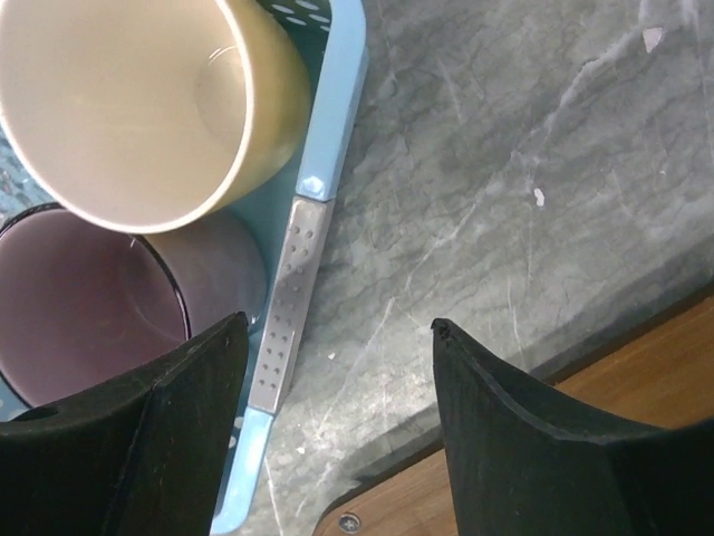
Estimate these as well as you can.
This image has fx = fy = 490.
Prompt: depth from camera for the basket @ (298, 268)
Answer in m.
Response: 0.156 m.

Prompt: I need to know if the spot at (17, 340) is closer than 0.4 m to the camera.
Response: Yep.

